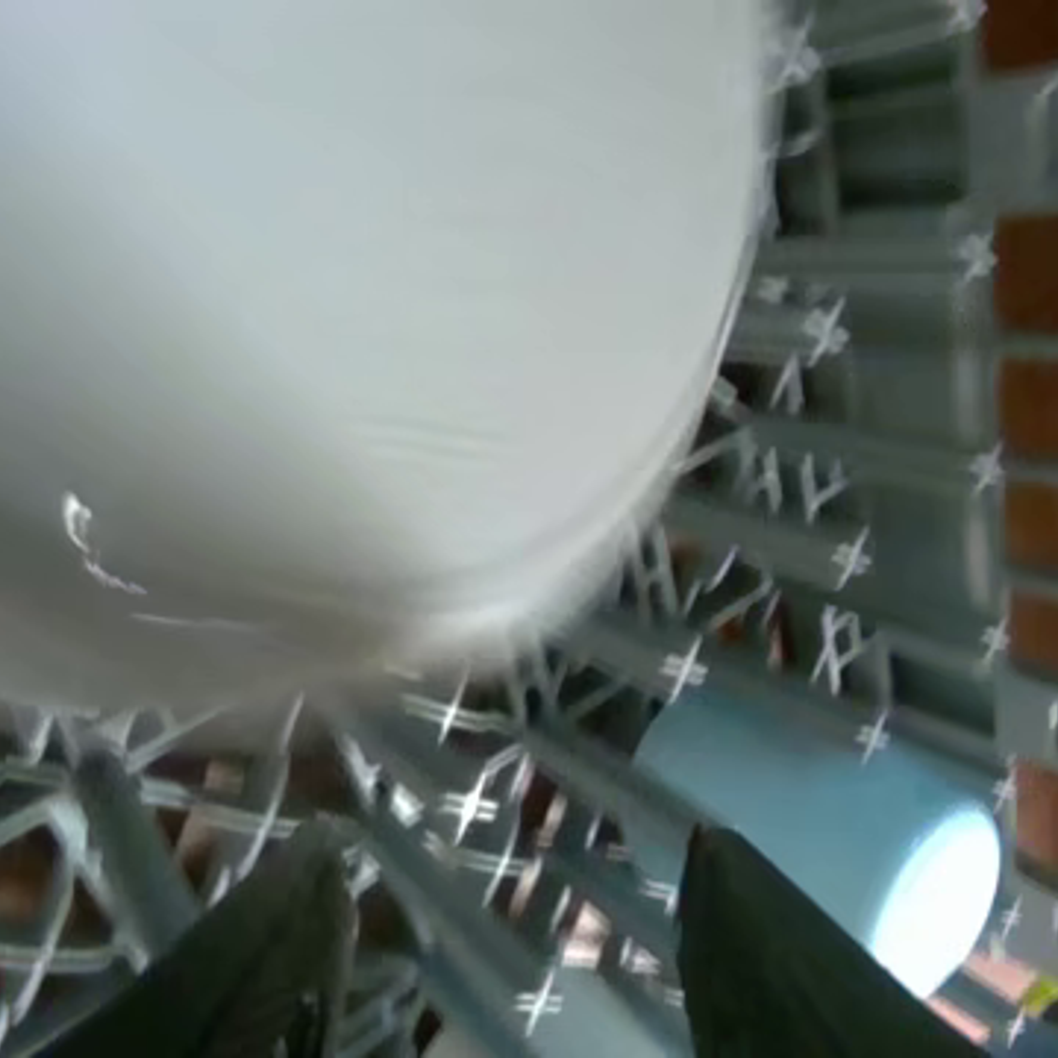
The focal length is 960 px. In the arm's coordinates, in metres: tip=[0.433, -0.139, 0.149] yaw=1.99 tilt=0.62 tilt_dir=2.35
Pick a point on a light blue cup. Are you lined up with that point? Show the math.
Light blue cup: pixel (833, 839)
Going straight down, the gripper lands at: (164, 566)
Offset right in the picture: about 0.143 m
Offset up in the picture: about -0.077 m
Picture right, in the arm's axes = (cos(yaw), sin(yaw)) = (cos(1.99), sin(1.99)) = (-0.407, 0.913)
Picture up, in the arm's axes = (-sin(yaw), cos(yaw)) = (-0.913, -0.407)
Move = offset right * picture right + offset up * picture up = 0.143 * (-0.407, 0.913) + (-0.077) * (-0.913, -0.407) = (0.012, 0.162) m
New position = tip + move = (0.433, -0.139) + (0.012, 0.162) = (0.445, 0.023) m
Distance to move = sqrt(0.012^2 + 0.162^2) = 0.162 m
Lined up (within 0.02 m)? 0.162 >= 0.02, so no
